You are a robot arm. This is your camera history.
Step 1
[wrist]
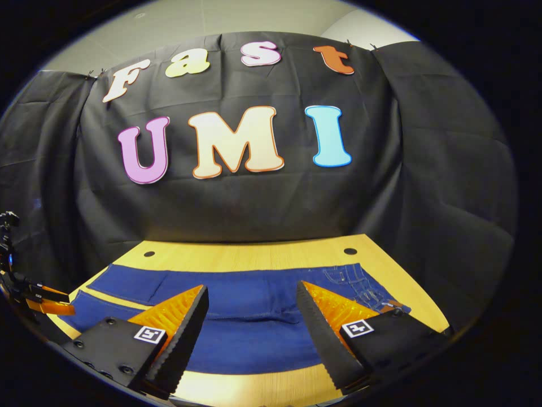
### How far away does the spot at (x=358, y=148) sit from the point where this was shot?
roughly 73.8cm

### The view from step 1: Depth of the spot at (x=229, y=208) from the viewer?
roughly 75.9cm

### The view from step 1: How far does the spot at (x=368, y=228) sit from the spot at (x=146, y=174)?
roughly 112.0cm

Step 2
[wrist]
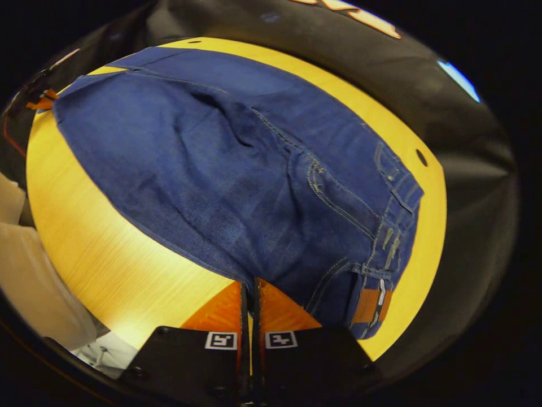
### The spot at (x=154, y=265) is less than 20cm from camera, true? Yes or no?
yes

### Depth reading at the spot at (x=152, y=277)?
roughly 13.3cm

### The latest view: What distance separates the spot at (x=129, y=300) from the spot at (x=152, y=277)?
roughly 4.7cm

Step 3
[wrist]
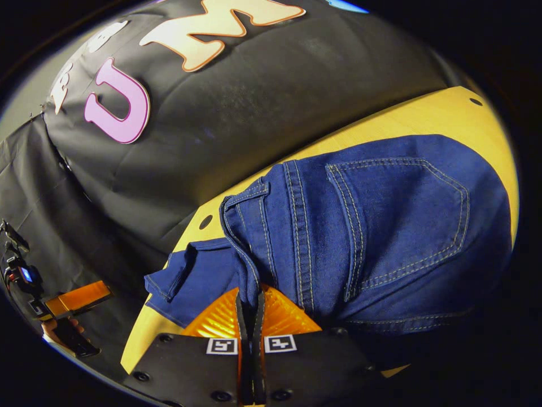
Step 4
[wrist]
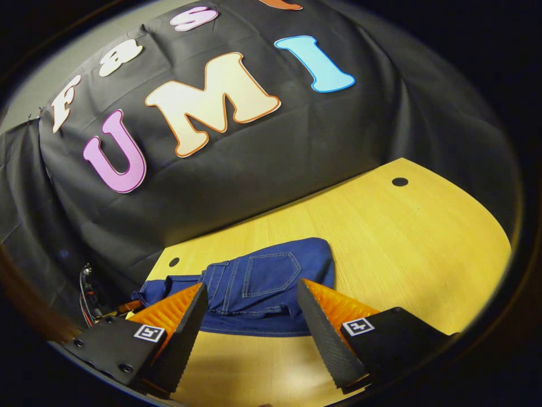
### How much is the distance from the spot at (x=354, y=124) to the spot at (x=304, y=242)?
roughly 49.2cm

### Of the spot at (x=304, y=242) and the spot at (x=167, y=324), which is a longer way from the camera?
the spot at (x=304, y=242)

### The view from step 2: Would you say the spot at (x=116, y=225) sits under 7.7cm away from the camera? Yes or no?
no

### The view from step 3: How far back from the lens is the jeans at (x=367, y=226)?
roughly 11.1cm

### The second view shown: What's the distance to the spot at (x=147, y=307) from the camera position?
roughly 12.1cm

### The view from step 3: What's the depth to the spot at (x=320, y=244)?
roughly 11.4cm

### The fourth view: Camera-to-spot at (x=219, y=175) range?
roughly 59.5cm

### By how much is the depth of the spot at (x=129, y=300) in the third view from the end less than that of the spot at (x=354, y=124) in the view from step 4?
42.6cm

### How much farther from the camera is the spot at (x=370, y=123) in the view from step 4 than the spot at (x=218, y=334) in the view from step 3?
48.3cm

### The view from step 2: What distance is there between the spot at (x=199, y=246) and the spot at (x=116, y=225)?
roughly 9.8cm

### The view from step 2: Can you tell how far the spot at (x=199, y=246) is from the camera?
roughly 14.5cm

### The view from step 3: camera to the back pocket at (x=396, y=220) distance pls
roughly 11.6cm

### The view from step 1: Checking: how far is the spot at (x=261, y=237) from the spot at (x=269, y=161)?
roughly 37.2cm

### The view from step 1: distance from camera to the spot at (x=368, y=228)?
roughly 83.8cm

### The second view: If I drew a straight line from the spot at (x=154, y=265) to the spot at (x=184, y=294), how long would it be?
roughly 4.2cm

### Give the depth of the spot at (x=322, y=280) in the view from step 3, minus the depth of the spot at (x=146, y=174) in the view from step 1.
-57.5cm

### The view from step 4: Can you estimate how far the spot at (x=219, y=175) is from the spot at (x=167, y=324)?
roughly 56.9cm

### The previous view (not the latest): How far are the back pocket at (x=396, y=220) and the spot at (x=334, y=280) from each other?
roughly 7.0cm

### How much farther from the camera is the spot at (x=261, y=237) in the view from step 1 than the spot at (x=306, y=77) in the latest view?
33.8cm

